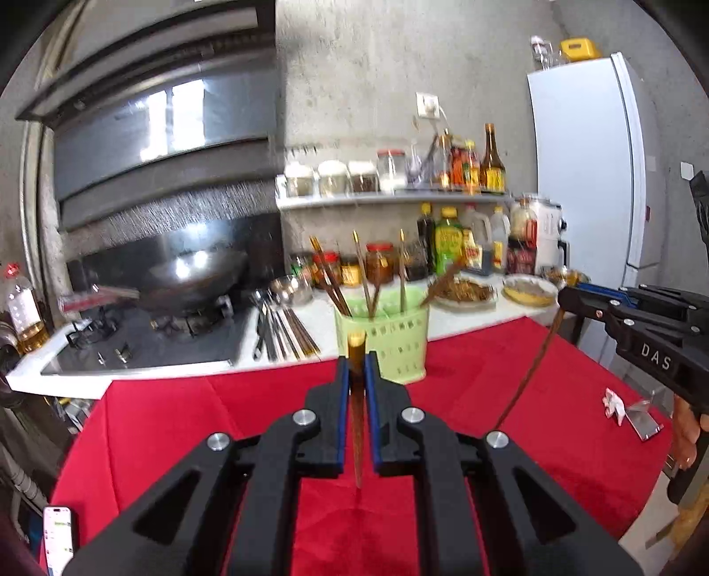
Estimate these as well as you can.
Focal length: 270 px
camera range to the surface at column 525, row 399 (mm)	352
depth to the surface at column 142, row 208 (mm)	668
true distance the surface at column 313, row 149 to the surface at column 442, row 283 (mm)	641
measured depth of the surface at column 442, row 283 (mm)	356
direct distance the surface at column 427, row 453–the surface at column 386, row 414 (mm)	24
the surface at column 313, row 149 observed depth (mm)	751
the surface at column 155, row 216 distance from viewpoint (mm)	691
